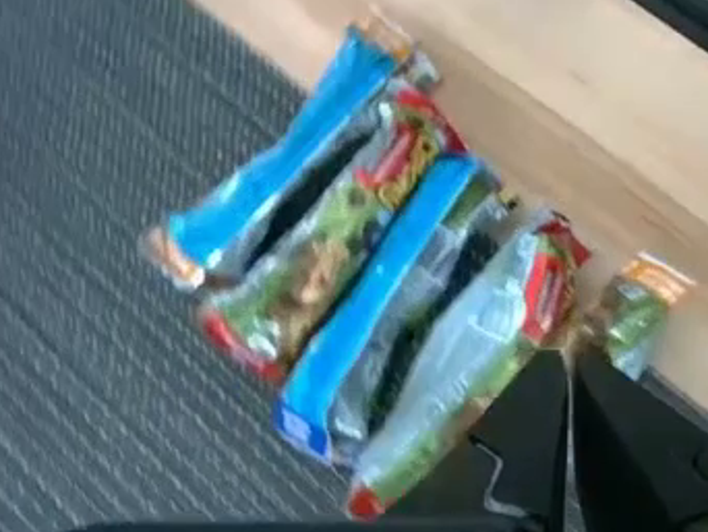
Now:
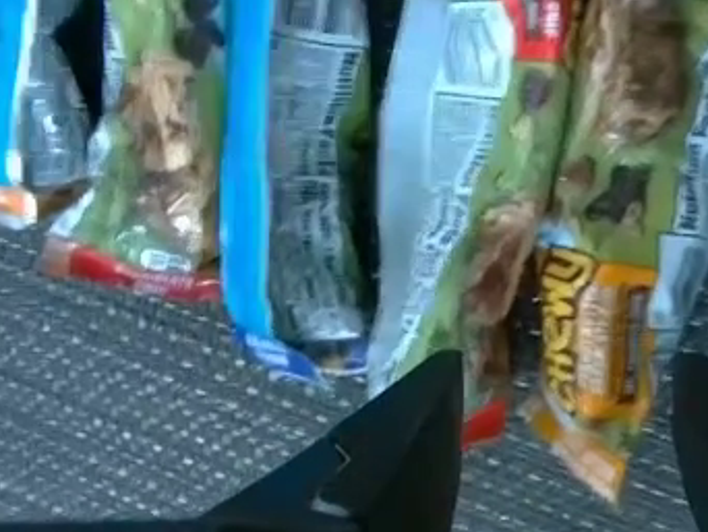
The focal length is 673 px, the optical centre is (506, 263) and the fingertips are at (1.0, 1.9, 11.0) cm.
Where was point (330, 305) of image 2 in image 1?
[354, 413]
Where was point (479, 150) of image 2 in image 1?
[478, 363]
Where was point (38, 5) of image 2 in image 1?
[285, 188]
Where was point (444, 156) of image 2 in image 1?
[458, 359]
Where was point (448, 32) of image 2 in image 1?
[488, 301]
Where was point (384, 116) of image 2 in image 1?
[434, 326]
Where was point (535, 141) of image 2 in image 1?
[512, 372]
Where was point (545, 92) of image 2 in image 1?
[527, 352]
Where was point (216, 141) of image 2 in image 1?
[336, 298]
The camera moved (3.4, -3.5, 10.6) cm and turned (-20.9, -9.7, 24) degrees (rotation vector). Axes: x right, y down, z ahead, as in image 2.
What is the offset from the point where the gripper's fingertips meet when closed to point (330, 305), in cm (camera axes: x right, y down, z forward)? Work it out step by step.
In image 1: (354, 413)
Lens distortion: small
With the camera's turn undone = (354, 413) rotated by (20.9, 9.7, -24) degrees = (491, 194)
Shift in x = 491 − 330 = 161 px
Pixels from centre = 491 − 506 = -15 px
Depth = (focal length × move right − pixels from centre × move ahead) ÷ shift = (673 × 3.4 − (-15) × 10.6) ÷ 161 = (2288.2 − (-159)) ÷ 161 = 2447.2 ÷ 161 = 15.2 cm
Right of the camera = (x − centre x) × depth ÷ focal length = (330 − 506) × 15.2 ÷ 673 = -4.0 cm
Down from the camera = (y − centre y) × depth ÷ focal length = (305 − 263) × 15.2 ÷ 673 = 0.9 cm
Offset = (right, down, depth) − fingertips = (-4.0, 0.9, 15.2) − (1.0, 1.9, 11.0) = (-5.0, -1.0, 4.2) cm
Between the fingers? no
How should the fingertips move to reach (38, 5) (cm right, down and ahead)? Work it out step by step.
In image 1: (285, 188)
Lens distortion: small
With the camera's turn undone = (285, 188) rotated by (20.9, 9.7, -24) degrees = (326, 16)
Shift in x = 326 − 38 = 288 px
Pixels from centre = 326 − 506 = -180 px
Depth = (focal length × move right − pixels from centre × move ahead) ÷ shift = (673 × 3.4 − (-180) × 10.6) ÷ 288 = (2288.2 − (-1908)) ÷ 288 = 4196.2 ÷ 288 = 14.6 cm
Right of the camera ≈ -10.3 cm
Down from the camera ≈ -5.7 cm
Offset = (right, down, depth) − fingertips = (-10.3, -5.7, 14.6) − (1.0, 1.9, 11.0) = (-11.3, -7.6, 3.6) cm
Between the fingers? no
